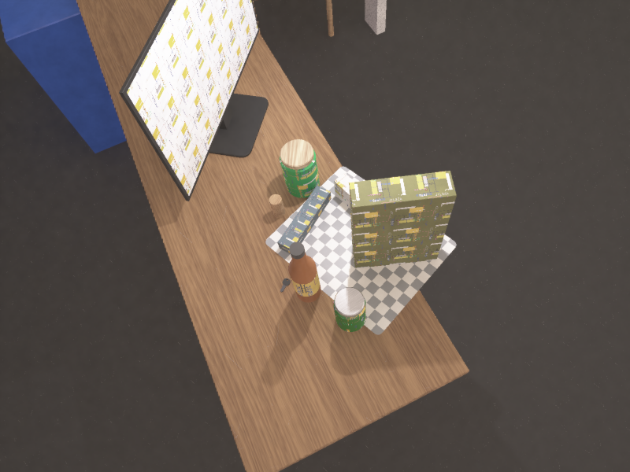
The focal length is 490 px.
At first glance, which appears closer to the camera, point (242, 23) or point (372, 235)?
point (372, 235)

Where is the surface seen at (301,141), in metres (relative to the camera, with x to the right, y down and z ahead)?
(-0.034, -0.229, 1.195)

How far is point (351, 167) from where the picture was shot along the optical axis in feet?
7.224

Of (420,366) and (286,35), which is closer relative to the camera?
(420,366)

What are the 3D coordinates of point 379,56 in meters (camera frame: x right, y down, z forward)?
(0.327, -0.917, 2.500)

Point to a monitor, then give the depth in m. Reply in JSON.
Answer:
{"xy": [196, 86], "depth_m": 1.162}

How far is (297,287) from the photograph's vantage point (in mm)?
1083

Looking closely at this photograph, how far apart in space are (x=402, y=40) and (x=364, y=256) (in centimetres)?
179.6

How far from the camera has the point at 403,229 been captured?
1023 mm

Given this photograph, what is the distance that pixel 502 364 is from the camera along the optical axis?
1.755 meters

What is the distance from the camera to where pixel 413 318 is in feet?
3.661

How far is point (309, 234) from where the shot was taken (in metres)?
1.239

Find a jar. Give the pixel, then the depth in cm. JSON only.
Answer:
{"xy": [350, 309], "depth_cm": 101.8}

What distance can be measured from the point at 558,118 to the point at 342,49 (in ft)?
3.621

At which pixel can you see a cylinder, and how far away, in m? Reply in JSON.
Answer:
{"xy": [277, 205], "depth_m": 1.217}

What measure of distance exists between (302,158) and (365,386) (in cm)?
54.1

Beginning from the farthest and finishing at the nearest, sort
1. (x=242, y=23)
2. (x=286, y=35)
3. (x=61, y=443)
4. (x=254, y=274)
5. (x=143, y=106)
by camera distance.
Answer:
(x=286, y=35) > (x=61, y=443) > (x=242, y=23) > (x=254, y=274) > (x=143, y=106)

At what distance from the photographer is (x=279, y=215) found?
126.0cm

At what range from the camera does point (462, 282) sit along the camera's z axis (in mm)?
1910

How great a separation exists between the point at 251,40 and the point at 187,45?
1.304 feet
